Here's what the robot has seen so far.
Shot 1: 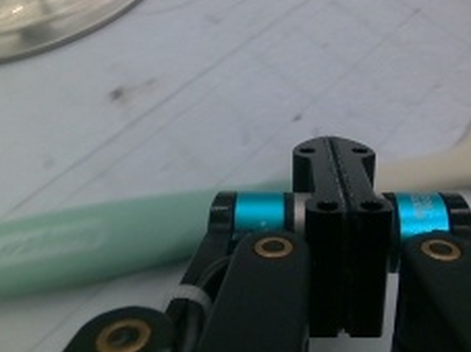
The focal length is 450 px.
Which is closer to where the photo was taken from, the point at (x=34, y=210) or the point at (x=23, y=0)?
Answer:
The point at (x=34, y=210), I think.
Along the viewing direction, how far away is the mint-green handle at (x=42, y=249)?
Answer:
Estimated at 10.8 cm.
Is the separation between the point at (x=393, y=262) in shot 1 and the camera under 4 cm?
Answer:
No
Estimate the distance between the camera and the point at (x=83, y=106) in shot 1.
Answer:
It's 13.3 cm away.
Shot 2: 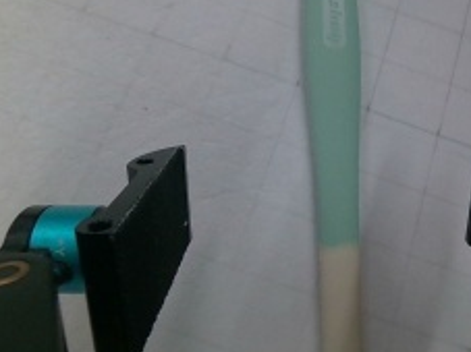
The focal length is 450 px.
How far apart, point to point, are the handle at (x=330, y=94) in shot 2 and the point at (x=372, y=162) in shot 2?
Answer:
Somewhere around 2.5 cm.
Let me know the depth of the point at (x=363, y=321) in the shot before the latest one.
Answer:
It's 7.7 cm away.
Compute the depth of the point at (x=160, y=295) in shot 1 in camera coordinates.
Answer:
Estimated at 10.6 cm.
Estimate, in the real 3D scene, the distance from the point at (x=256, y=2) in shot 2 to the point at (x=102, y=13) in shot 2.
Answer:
My estimate is 5.0 cm.
